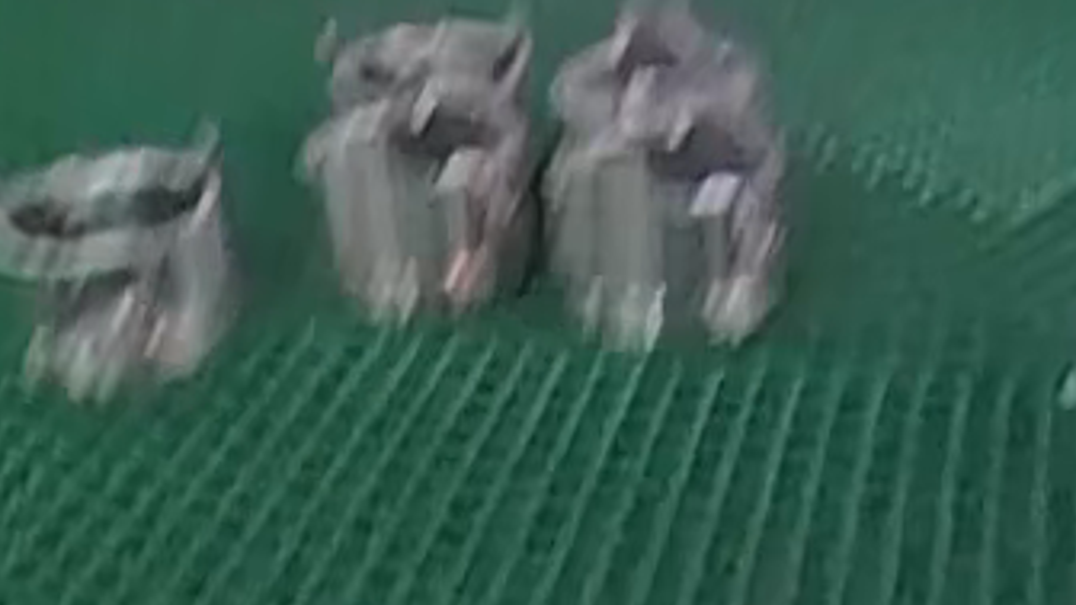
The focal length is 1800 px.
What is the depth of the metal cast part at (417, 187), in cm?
55.4
